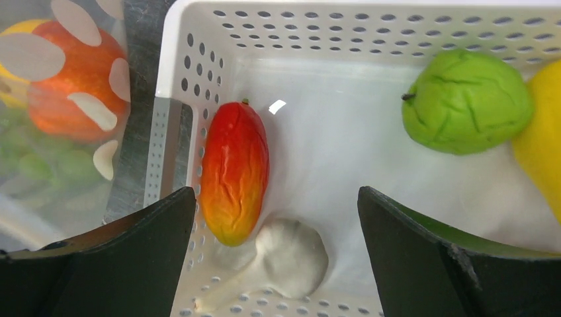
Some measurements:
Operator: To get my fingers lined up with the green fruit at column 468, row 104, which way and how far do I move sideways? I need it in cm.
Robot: right: 11.1
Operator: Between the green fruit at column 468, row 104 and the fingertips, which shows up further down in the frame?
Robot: the fingertips
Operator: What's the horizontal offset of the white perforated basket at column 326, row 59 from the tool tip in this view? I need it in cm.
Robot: right: 4.0
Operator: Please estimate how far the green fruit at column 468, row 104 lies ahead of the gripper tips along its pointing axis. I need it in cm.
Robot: 4.7
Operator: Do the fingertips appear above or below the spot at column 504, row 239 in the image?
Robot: above
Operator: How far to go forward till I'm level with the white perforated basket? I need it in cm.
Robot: 13.1
